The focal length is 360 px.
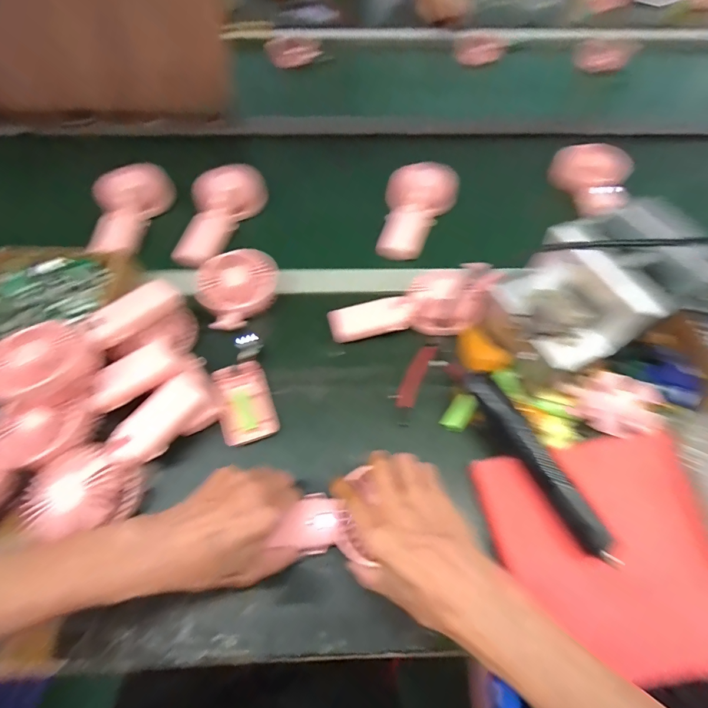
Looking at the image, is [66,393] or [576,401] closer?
[66,393]

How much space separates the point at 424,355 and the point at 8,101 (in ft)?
3.185

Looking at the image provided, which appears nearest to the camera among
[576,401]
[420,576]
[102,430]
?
[420,576]

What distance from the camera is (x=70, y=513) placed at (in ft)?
1.062

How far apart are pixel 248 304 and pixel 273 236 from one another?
181 mm

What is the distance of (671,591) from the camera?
320 mm

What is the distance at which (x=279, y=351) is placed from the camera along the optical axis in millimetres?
448

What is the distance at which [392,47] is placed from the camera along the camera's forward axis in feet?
2.789

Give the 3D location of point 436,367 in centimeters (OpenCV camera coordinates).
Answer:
(10.3, 1.7, 45.2)

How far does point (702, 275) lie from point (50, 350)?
628mm

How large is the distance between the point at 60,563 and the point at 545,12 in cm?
150.6

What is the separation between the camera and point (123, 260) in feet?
1.518

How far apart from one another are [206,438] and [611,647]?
1.422 ft

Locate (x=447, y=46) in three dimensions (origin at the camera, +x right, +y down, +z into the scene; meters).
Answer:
(0.221, -0.724, 0.858)

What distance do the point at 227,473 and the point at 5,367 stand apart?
0.239 m

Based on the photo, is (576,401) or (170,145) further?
(170,145)

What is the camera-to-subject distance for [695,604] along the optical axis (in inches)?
12.41

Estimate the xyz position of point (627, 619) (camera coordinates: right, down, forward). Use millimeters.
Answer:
(240, 233, 320)

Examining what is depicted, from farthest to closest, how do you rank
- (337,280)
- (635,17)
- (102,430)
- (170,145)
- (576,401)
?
1. (635,17)
2. (170,145)
3. (337,280)
4. (576,401)
5. (102,430)

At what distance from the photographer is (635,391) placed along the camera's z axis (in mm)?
422

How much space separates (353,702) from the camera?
0.370 m

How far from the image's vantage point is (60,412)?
1.205 ft

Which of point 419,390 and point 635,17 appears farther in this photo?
point 635,17
